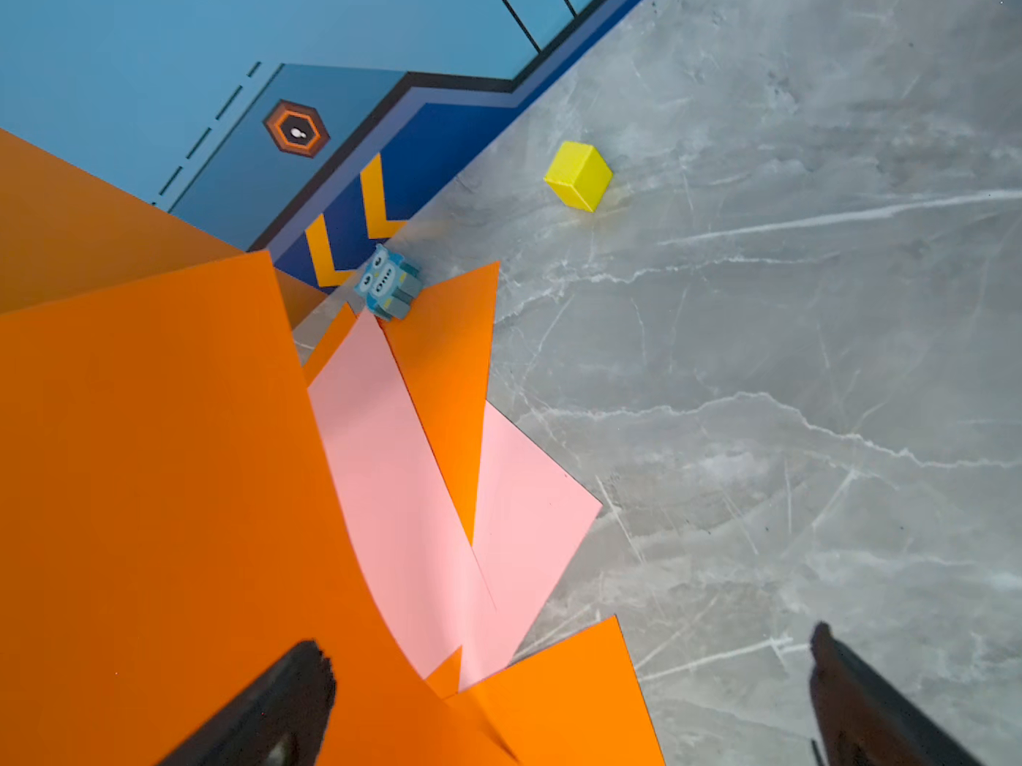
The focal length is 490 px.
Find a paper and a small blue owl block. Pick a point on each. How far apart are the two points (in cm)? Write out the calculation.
Paper: pixel (560, 710), depth ≈ 26.0 cm
Small blue owl block: pixel (389, 282), depth ≈ 43.5 cm
Gap across the image ≈ 28.9 cm
Depth gap = 43.5 - 26.0 = 17.5 cm
Straight-line distance = √(gap across the image² + depth gap²) = √(28.9² + 17.5²) = 33.8 cm
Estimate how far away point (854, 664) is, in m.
0.08
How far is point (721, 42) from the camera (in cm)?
33.2
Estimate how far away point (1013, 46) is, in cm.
23.3
